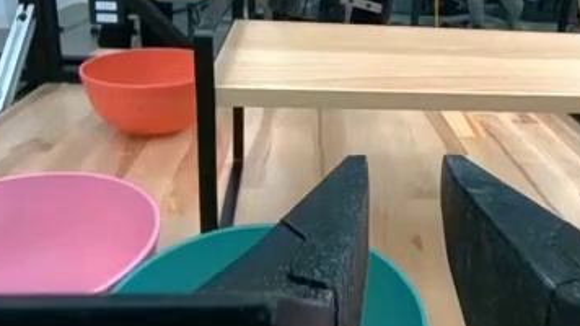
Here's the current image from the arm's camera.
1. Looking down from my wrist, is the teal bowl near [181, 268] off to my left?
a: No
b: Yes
b
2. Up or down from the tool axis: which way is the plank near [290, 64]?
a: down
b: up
a
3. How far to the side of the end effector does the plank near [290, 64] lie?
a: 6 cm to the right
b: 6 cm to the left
b
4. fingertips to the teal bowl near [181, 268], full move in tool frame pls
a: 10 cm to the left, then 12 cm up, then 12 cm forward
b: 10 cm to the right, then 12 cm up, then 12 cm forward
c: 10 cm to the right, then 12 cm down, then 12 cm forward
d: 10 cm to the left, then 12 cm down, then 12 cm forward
d
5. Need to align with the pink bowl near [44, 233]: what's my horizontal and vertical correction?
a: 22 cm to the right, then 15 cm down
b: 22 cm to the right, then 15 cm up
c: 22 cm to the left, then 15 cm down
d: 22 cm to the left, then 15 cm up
c
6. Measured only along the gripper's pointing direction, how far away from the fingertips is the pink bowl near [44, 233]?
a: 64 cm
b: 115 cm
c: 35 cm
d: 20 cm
d
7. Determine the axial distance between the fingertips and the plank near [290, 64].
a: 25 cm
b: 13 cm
a
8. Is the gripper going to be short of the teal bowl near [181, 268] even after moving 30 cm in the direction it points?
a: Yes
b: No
b
